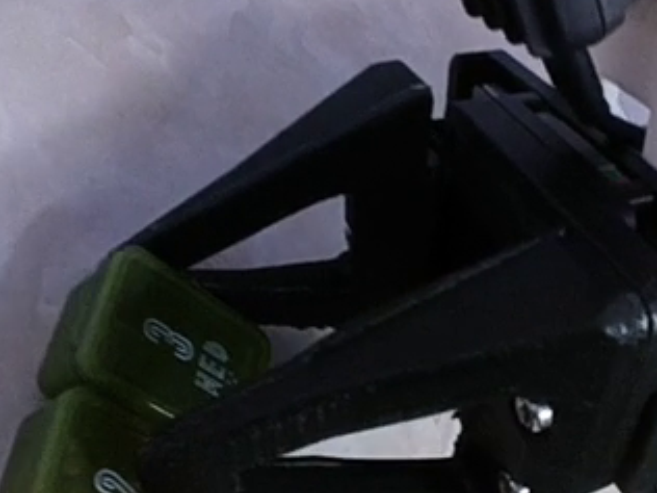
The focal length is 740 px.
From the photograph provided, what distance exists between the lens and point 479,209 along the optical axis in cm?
14.2

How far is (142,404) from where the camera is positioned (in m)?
0.12

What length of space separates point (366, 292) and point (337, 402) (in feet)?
0.23

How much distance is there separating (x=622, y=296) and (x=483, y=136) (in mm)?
49

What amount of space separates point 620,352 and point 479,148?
0.179 ft

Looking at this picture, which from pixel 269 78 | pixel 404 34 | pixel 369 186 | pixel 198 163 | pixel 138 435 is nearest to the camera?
pixel 138 435

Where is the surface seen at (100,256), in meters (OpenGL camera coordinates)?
(-0.051, -0.002, -0.159)

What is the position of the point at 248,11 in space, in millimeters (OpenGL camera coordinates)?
(-27, 76, -230)

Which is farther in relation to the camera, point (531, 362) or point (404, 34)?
point (404, 34)

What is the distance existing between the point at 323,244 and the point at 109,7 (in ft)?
0.30

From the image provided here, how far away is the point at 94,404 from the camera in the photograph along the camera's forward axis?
118 mm

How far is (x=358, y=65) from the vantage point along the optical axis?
26.6 cm

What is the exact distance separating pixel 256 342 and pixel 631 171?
8.1 cm

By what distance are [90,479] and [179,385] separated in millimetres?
26

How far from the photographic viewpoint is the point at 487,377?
0.328ft

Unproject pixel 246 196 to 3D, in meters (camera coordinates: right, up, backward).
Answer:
(-0.017, 0.010, -0.147)

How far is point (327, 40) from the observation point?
256 millimetres

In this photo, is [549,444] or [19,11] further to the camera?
[19,11]

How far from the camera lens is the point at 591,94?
0.406 ft

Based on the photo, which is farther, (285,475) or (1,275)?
(1,275)

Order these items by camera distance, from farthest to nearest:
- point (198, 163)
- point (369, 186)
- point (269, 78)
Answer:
point (269, 78) → point (198, 163) → point (369, 186)

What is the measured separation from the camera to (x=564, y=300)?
0.10m

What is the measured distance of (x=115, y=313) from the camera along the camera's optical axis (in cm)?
12.7
